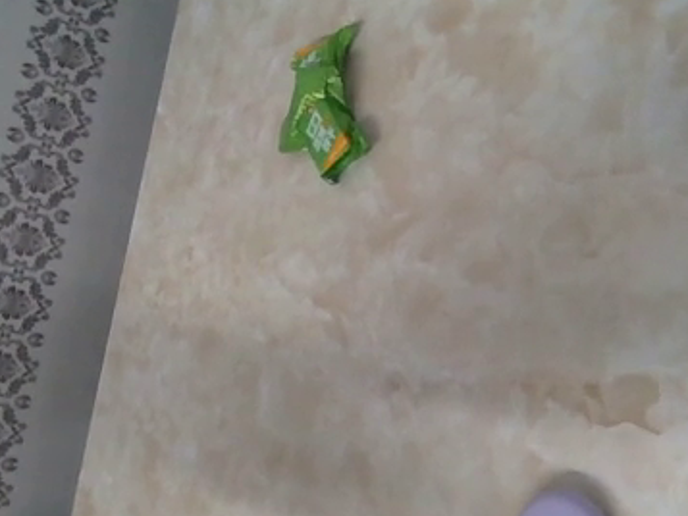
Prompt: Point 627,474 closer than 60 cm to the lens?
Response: Yes.

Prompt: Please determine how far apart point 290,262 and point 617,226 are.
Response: 25.3 cm.

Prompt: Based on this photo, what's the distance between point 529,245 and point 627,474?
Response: 13.4 cm.

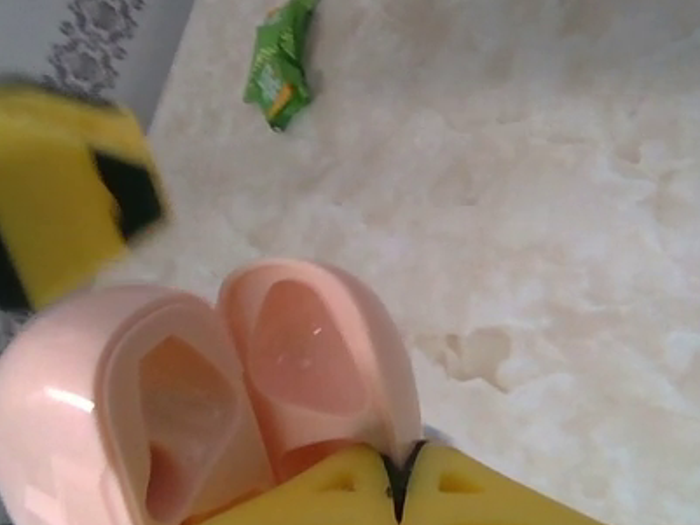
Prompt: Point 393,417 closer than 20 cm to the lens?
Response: Yes.

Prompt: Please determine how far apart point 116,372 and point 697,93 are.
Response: 25.6 cm.

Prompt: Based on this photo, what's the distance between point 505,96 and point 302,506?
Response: 29.8 cm.

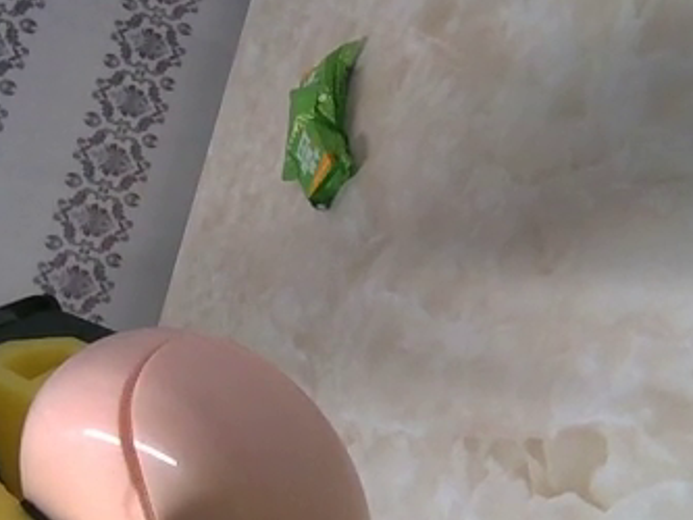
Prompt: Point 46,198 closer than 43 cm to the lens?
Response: No.

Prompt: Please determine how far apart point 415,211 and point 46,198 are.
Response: 45.1 cm.

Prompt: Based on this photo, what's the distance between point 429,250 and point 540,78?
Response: 9.6 cm.

